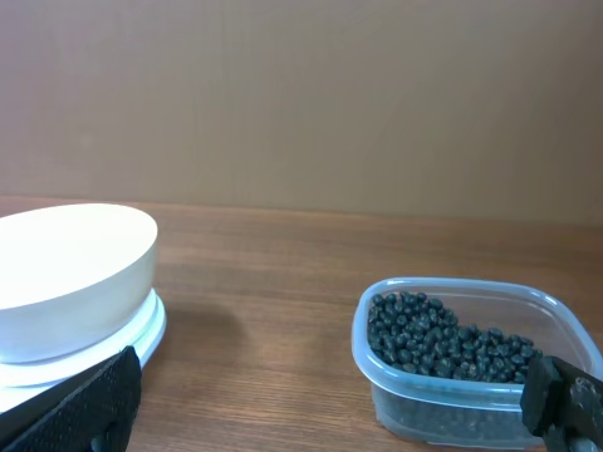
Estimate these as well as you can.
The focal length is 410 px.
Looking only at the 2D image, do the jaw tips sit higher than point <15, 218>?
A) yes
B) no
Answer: B
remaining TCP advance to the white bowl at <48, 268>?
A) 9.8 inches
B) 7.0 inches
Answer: A
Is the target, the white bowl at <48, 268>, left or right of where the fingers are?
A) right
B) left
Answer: B
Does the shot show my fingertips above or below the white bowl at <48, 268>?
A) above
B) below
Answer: B
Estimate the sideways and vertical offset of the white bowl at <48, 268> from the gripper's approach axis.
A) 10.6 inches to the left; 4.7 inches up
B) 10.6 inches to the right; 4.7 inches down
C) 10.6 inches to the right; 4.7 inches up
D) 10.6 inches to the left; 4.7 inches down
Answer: D
